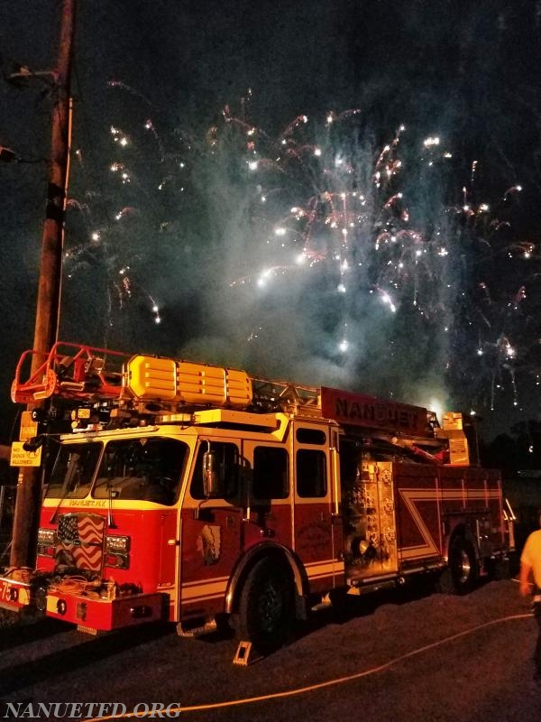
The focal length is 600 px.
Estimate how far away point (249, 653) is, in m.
6.035
